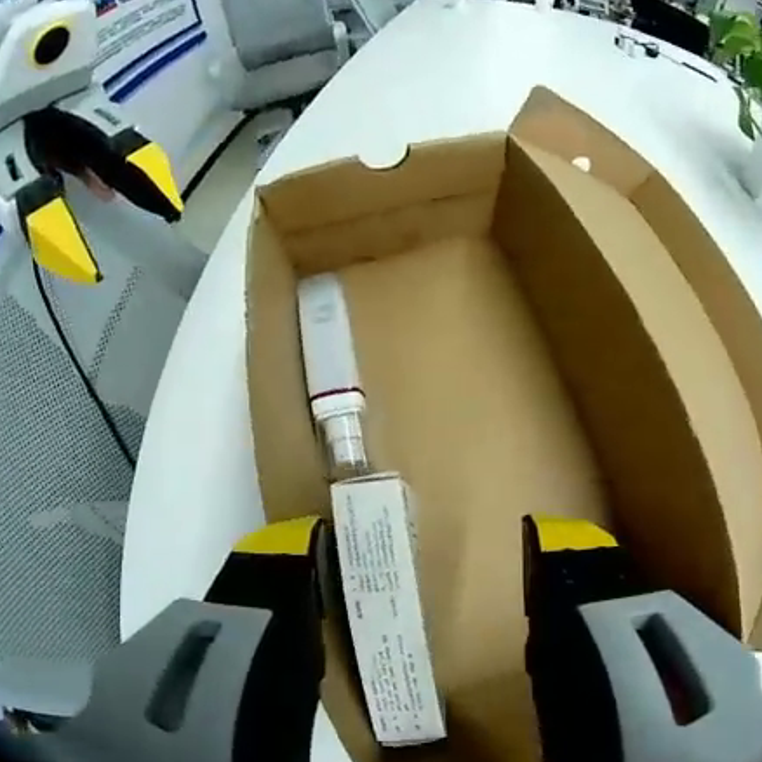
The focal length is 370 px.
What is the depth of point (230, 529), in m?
0.18
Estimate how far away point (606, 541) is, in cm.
7.6
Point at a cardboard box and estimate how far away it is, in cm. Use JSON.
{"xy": [373, 508], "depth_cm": 12.6}
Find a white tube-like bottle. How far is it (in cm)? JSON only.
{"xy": [338, 401], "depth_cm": 18.2}
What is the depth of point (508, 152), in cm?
19.0
